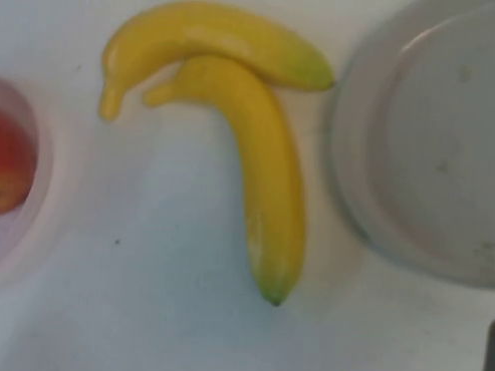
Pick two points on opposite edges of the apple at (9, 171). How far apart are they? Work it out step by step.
Real size ≈ 7.1 cm
Endpoints: (9, 116), (9, 211)
Size in the image = 211 − 116 = 95 px
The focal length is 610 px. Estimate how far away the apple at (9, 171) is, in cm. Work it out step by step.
Distance = focal length × real size / size in the image = 610 × 7.1 / 95 = 45.6 cm
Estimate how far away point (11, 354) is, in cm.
43.0
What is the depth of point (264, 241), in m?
0.346
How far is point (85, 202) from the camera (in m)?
0.446
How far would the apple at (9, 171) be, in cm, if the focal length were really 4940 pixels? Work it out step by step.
Distance = focal length × real size / size in the image = 4940 × 7.1 / 95 = 369.2 cm
